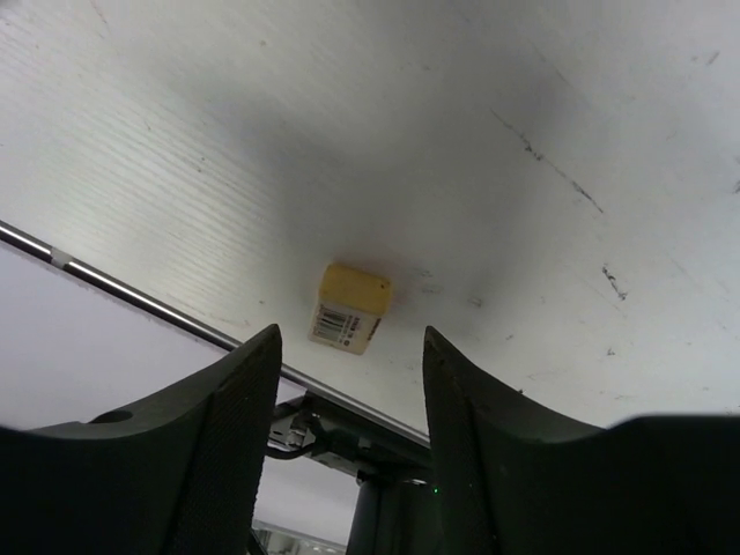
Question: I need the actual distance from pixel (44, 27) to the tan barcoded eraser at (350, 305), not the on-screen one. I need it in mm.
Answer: 101

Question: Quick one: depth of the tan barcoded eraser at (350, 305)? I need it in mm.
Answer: 141

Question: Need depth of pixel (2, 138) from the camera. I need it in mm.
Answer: 132

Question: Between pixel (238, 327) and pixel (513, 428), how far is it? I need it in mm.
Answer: 151

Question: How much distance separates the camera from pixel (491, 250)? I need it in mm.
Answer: 126

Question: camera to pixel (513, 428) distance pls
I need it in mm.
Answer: 68

